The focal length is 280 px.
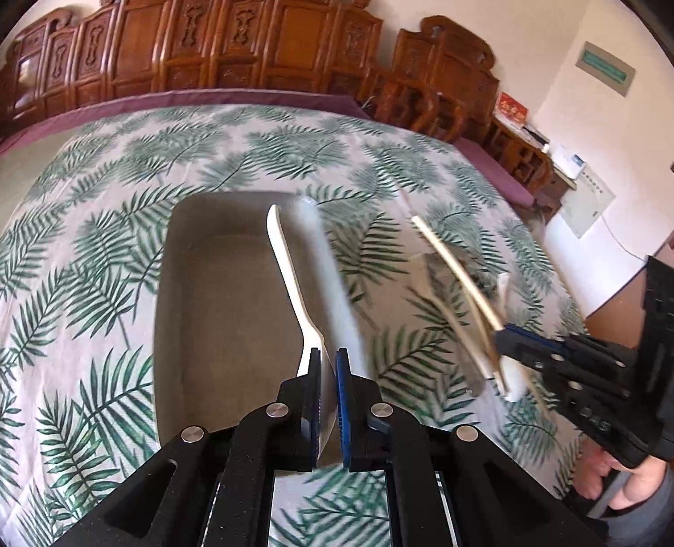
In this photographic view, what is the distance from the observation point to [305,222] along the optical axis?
23.8 cm

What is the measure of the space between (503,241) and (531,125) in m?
1.759

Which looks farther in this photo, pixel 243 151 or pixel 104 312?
pixel 243 151

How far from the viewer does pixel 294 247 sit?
244mm

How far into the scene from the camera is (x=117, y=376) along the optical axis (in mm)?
140

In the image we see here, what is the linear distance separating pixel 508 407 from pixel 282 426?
0.837ft

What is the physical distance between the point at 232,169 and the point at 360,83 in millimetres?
1045

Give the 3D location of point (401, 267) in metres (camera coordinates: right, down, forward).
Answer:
(0.070, -0.007, 0.290)

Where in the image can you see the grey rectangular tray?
[223, 324]

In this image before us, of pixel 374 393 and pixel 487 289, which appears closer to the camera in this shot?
pixel 374 393

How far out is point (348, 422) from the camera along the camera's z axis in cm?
7.4

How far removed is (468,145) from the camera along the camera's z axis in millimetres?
1158

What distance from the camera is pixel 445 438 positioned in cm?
6.9

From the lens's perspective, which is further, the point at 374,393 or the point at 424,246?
the point at 424,246

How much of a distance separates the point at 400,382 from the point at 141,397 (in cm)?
19.8

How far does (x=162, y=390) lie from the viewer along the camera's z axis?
0.373 ft

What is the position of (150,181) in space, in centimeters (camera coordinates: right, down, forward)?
(-22.9, -11.8, 26.9)

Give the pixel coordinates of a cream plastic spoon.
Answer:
(287, 271)

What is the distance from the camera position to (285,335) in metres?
0.203
